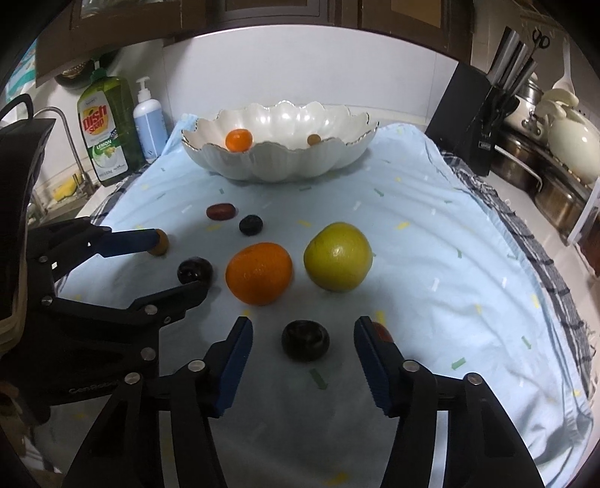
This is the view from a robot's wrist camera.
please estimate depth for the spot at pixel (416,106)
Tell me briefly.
The spot at pixel (416,106) sits 0.418 meters from the camera.
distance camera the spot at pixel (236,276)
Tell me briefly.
From the lens, the spot at pixel (236,276) is about 0.145 meters away.
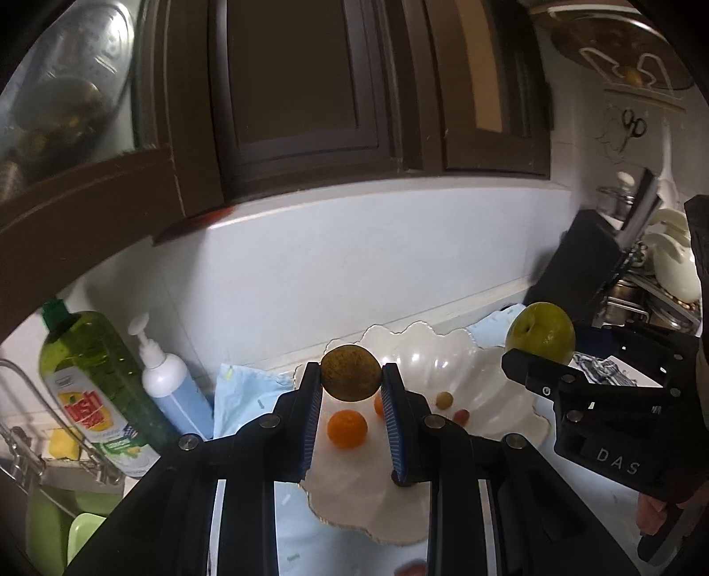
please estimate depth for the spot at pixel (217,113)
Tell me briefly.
The spot at pixel (217,113) sits 0.302 meters from the camera.
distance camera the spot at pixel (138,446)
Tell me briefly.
From the lens, the spot at pixel (138,446) is about 0.202 meters away.
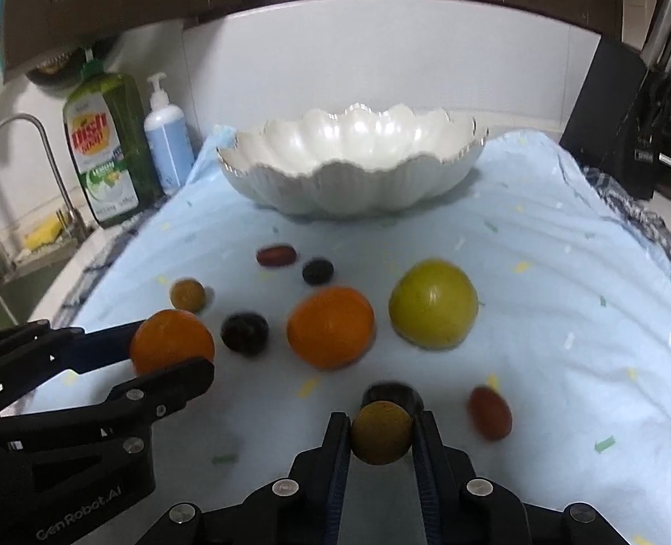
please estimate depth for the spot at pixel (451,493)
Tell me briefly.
The spot at pixel (451,493) sits 0.066 meters from the camera.
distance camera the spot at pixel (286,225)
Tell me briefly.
From the lens, the spot at pixel (286,225) is about 0.322 meters away.
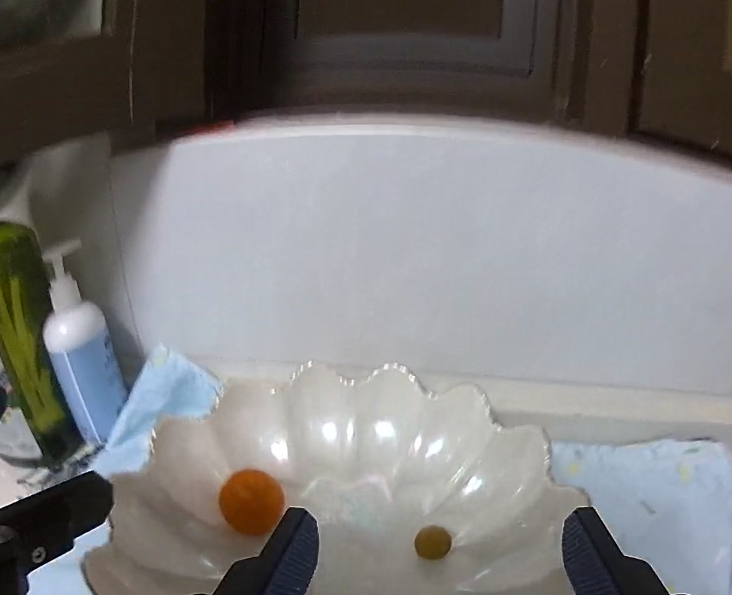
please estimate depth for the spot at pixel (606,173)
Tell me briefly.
The spot at pixel (606,173) sits 0.276 meters from the camera.
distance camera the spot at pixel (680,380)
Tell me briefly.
From the lens, the spot at pixel (680,380) is about 0.323 meters away.
